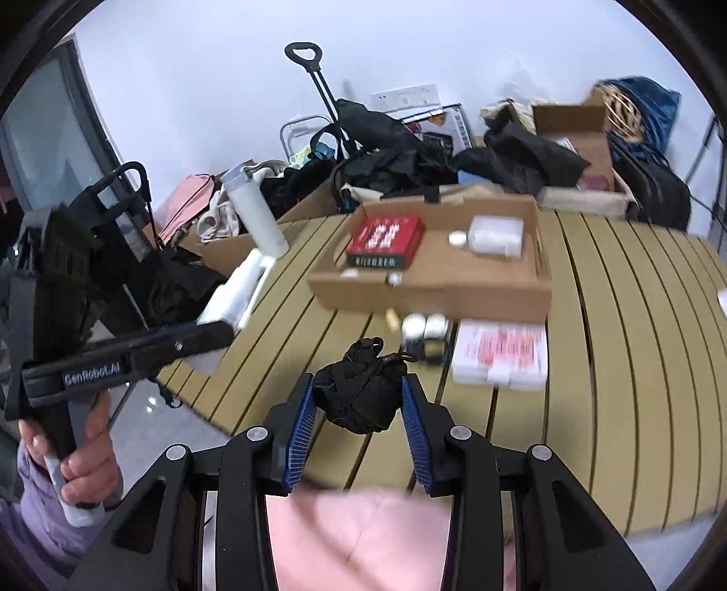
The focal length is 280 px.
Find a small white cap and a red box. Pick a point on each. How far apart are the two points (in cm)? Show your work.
Small white cap: pixel (456, 237), depth ≈ 42.5 cm
Red box: pixel (385, 239), depth ≈ 44.8 cm
Gap in the image plane ≈ 11.4 cm
Depth gap = 44.8 - 42.5 = 2.3 cm
Total distance = sqrt(gap in the image plane^2 + depth gap^2) = sqrt(11.4^2 + 2.3^2) = 11.6 cm
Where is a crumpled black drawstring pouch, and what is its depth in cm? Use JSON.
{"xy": [361, 396], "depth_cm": 11.3}
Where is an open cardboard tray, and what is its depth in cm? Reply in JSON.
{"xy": [435, 287], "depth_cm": 30.1}
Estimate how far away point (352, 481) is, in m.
0.242
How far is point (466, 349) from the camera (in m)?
0.280
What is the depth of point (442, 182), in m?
0.642
